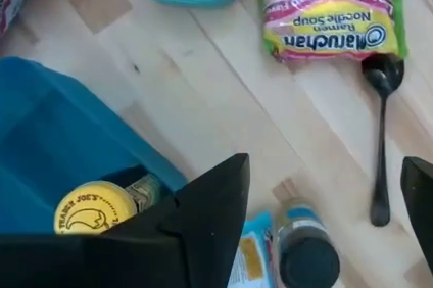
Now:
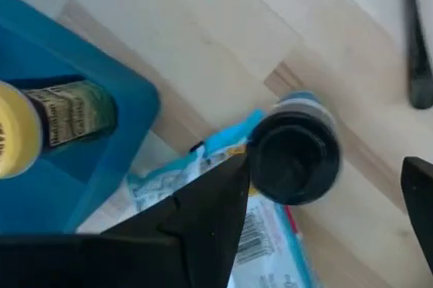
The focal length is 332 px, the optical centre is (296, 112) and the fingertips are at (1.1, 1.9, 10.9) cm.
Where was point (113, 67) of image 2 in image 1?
[162, 162]
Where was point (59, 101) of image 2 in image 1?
[143, 199]
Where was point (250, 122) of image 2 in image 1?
[259, 220]
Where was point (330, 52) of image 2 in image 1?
[322, 177]
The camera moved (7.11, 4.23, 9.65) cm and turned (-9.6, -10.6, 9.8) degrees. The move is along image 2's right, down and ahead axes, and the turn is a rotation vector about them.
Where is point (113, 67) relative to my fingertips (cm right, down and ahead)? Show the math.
Same point in image 1: (162, 162)
Lens distortion: small
With the camera's turn undone = (162, 162) rotated by (9.6, 10.6, -9.8) degrees = (235, 120)
Shift in x = 235 - 113 = 122 px
Pixels from centre = 235 - 296 = -61 px
Depth = (focal length * move right - pixels from centre * move ahead) / shift = (332 * 7.11 - (-61) * 9.65) / 122 = (2360.52 - (-588.65)) / 122 = 2949.17 / 122 = 24.2 cm
Right of the camera = (x - centre x) * depth / focal length = (113 - 296) * 24.2 / 332 = -13.3 cm
Down from the camera = (y - centre y) * depth / focal length = (67 - 112) * 24.2 / 332 = -3.3 cm
Offset = (right, down, depth) - fingertips = (-13.3, -3.3, 24.2) - (1.1, 1.9, 10.9) = (-14.4, -5.2, 13.3) cm
Between the fingers? no
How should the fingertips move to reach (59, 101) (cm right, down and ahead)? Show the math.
Same point in image 1: (143, 199)
Lens distortion: small
With the camera's turn undone = (143, 199) rotated by (9.6, 10.6, -9.8) degrees = (226, 156)
Shift in x = 226 - 59 = 167 px
Pixels from centre = 226 - 296 = -70 px
Depth = (focal length * move right - pixels from centre * move ahead) / shift = (332 * 7.11 - (-70) * 9.65) / 167 = (2360.52 - (-675.5)) / 167 = 3036.02 / 167 = 18.2 cm
Right of the camera = (x - centre x) * depth / focal length = (59 - 296) * 18.2 / 332 = -13.0 cm
Down from the camera = (y - centre y) * depth / focal length = (101 - 112) * 18.2 / 332 = -0.6 cm
Offset = (right, down, depth) - fingertips = (-13.0, -0.6, 18.2) - (1.1, 1.9, 10.9) = (-14.1, -2.5, 7.3) cm
Between the fingers? no
